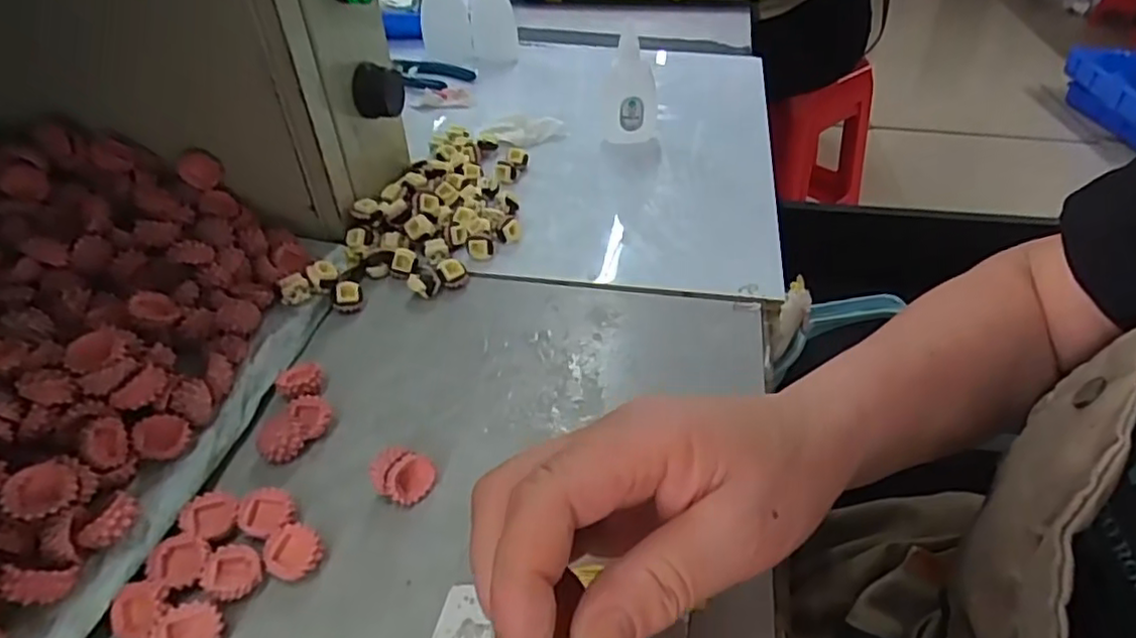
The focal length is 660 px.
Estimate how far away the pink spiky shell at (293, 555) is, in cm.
25.5
